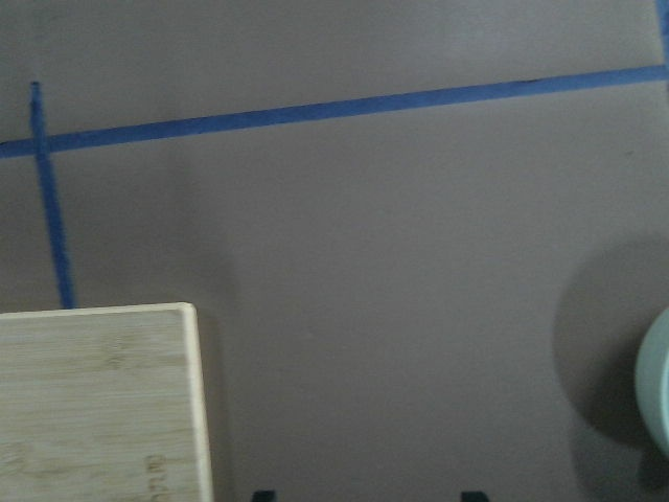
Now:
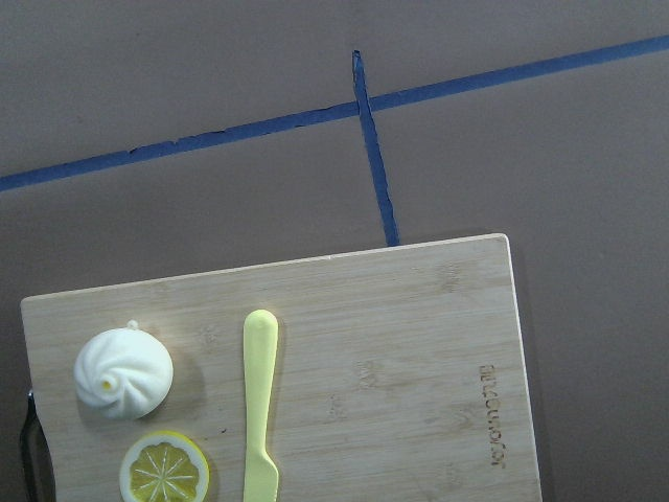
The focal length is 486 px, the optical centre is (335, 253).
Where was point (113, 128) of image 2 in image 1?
out of view
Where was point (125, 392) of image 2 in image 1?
out of view
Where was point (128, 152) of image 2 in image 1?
out of view
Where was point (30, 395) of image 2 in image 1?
out of view
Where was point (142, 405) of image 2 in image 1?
out of view
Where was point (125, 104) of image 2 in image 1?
out of view
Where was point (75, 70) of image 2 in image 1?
out of view
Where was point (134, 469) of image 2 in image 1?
out of view
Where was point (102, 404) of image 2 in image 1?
out of view
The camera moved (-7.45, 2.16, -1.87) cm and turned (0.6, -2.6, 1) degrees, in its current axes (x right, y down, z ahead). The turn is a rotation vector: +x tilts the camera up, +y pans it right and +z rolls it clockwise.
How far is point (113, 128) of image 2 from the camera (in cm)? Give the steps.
Same point in image 1: out of view, so can't triangulate
Depth by eye ≈ 34.3 cm
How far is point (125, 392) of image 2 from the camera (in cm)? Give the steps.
Same point in image 1: out of view, so can't triangulate
Depth by eye ≈ 29.3 cm
